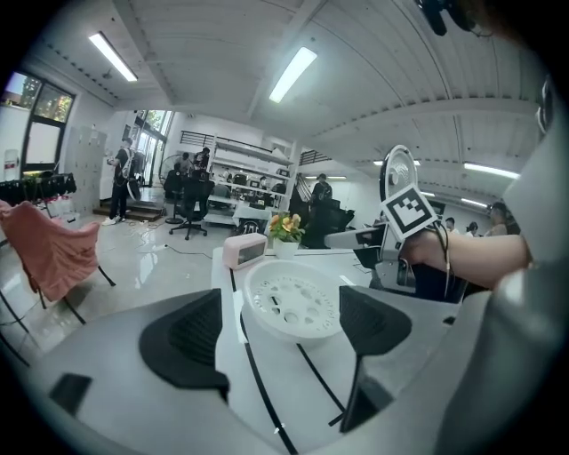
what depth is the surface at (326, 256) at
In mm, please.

569 mm

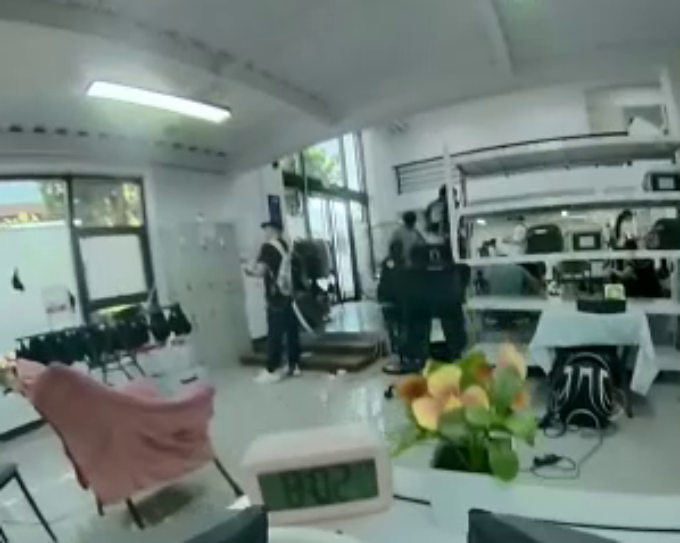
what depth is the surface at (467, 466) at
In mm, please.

224 mm

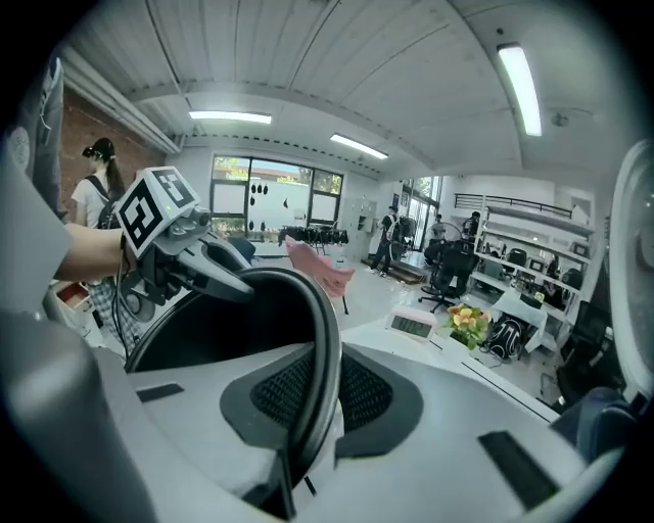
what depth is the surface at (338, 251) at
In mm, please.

3920 mm

